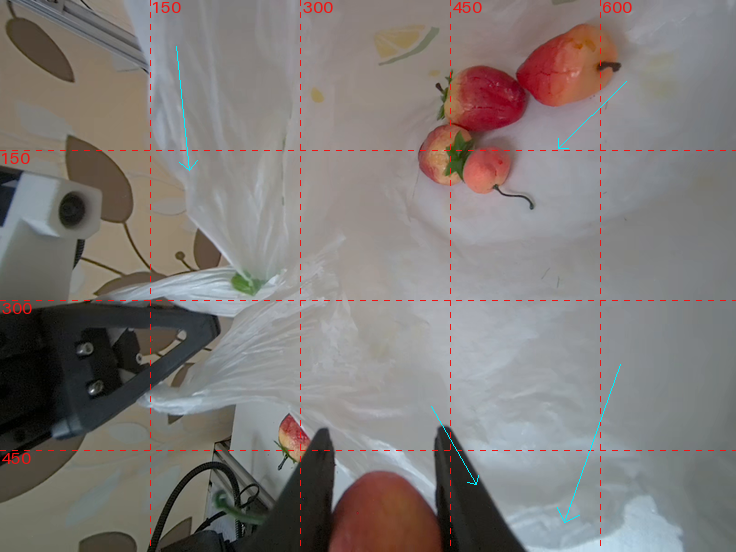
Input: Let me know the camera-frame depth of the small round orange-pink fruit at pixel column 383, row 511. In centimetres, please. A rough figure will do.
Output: About 7 centimeters.
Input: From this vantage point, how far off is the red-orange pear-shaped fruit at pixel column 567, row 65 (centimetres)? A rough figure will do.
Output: Around 22 centimeters.
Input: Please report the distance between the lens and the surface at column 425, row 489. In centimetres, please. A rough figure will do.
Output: Somewhere near 7 centimeters.
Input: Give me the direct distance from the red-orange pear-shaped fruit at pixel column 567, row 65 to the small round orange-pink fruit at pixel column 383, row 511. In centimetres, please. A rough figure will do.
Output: Roughly 29 centimeters in a straight line.
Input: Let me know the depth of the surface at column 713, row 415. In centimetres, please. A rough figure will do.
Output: Roughly 17 centimeters.
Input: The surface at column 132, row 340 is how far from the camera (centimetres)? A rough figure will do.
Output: About 20 centimeters.
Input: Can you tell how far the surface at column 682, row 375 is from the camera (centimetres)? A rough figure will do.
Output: 18 centimeters from the camera.
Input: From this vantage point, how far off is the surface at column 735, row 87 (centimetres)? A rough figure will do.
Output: Close to 18 centimeters.
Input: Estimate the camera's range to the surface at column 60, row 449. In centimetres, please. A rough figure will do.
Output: Roughly 55 centimeters from the viewpoint.
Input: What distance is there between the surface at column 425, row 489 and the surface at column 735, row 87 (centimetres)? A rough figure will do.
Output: I get 29 centimeters.
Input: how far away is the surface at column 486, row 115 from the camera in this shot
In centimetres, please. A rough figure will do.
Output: Looks like 28 centimeters.
